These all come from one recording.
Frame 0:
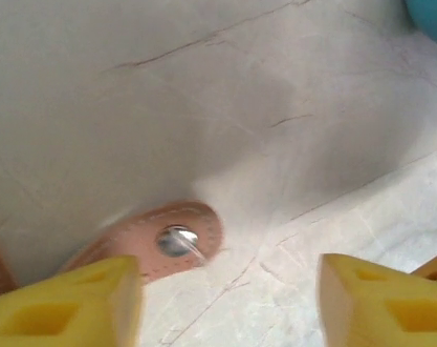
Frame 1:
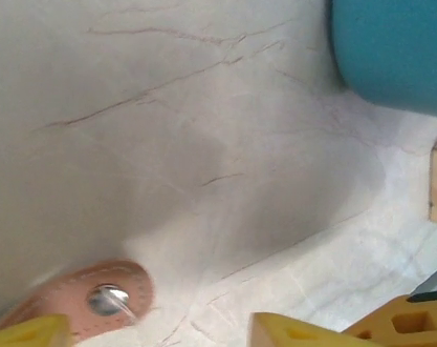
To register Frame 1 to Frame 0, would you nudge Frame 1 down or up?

up

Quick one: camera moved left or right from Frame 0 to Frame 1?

right

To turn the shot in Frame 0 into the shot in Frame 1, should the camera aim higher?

yes

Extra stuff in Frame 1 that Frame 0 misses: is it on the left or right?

right

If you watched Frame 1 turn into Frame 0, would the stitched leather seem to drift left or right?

right

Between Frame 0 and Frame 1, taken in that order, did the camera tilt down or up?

up

